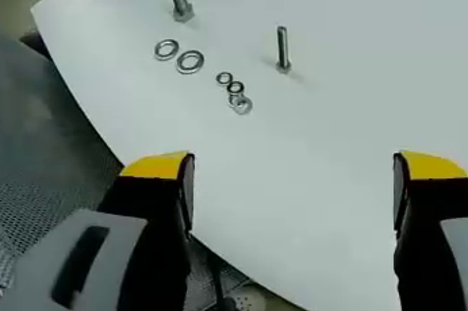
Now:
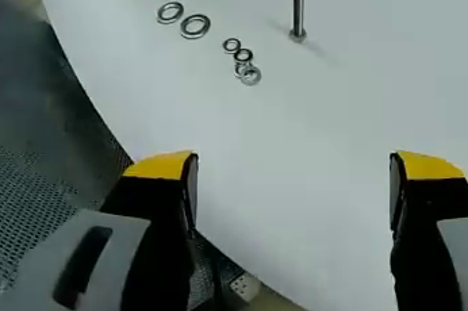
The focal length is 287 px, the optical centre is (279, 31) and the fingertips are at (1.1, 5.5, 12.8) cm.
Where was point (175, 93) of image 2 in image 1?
[175, 124]
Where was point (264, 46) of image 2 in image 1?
[254, 79]
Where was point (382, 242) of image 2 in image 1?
[381, 247]
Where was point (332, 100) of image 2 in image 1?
[317, 124]
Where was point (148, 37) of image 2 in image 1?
[146, 72]
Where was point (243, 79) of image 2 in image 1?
[236, 109]
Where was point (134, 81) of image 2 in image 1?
[136, 113]
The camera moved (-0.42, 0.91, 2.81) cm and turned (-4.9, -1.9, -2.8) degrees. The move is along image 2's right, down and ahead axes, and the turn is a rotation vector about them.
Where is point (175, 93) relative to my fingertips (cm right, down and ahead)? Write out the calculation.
Match in image 1: (175, 124)
Lens distortion: too large to triangulate
Depth by eye ≈ 25.0 cm
Right of the camera ≈ -9.7 cm
Down from the camera ≈ 5.9 cm
Offset = (right, down, depth) − fingertips = (-9.7, 5.9, 25.0) − (1.1, 5.5, 12.8) = (-10.8, 0.4, 12.2) cm
Would closing now pinch that exact spot? no
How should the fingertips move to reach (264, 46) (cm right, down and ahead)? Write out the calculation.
Match in image 1: (254, 79)
Lens distortion: small
With the camera's turn undone = (254, 79) rotated by (4.9, 1.9, 2.8) degrees = (262, 53)
Shift in y = 53 − 46 = 7 px, too small to triangulate
Depth by eye ≈ 28.5 cm
Right of the camera = (x − centre x) × depth / focal length = (264 − 279) × 28.5 / 287 = -1.5 cm
Down from the camera = (y − centre y) × depth / focal length = (46 − 31) × 28.5 / 287 = 1.5 cm
Offset = (right, down, depth) − fingertips = (-1.5, 1.5, 28.5) − (1.1, 5.5, 12.8) = (-2.6, -4.0, 15.7) cm
Would closing now pinch that exact spot? no
